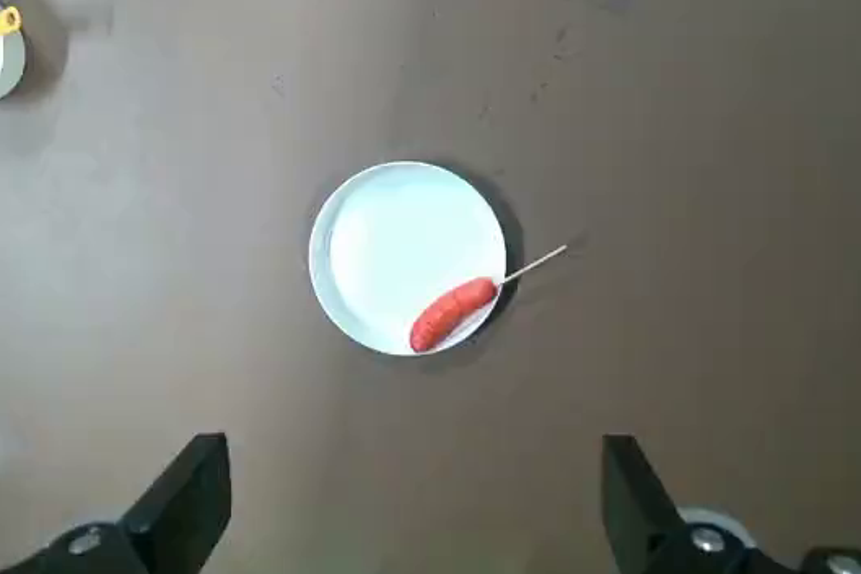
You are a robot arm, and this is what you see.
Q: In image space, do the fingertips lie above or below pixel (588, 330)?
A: below
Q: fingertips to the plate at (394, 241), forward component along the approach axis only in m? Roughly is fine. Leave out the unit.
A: 0.44
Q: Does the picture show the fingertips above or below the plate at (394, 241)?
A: below
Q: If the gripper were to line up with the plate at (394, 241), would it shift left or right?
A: left
